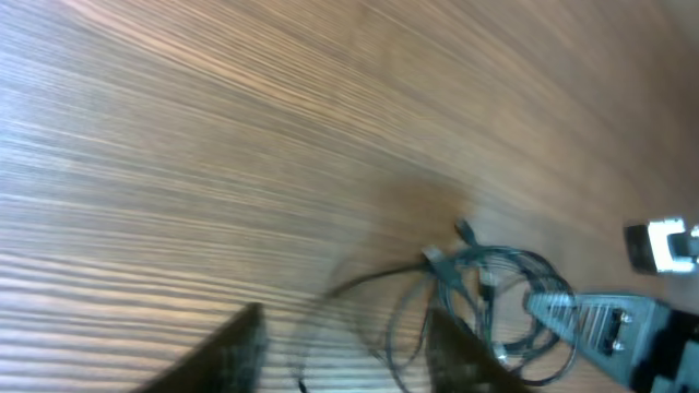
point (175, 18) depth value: 21cm
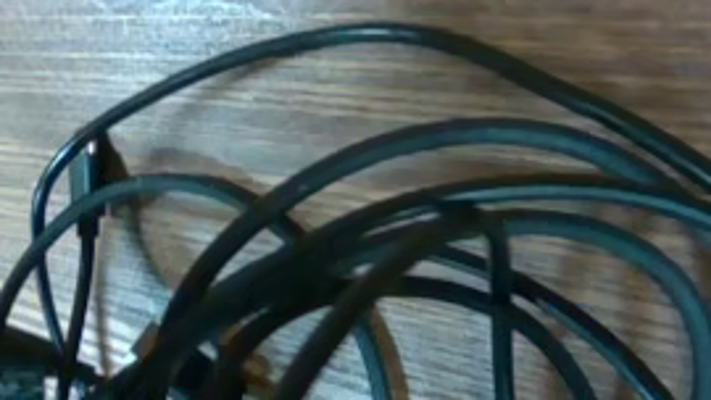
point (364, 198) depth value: 18cm
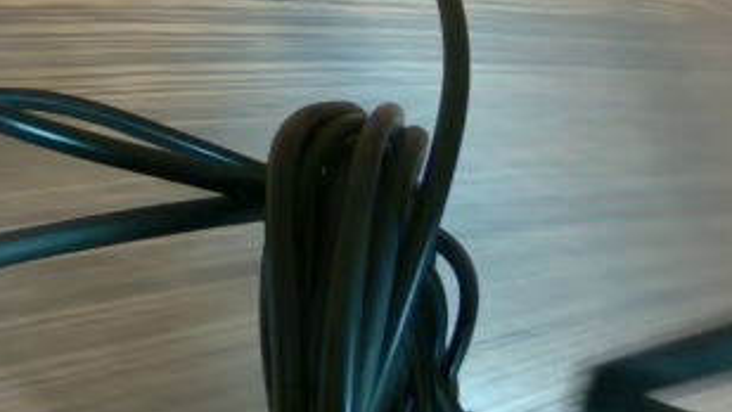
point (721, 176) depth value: 37cm
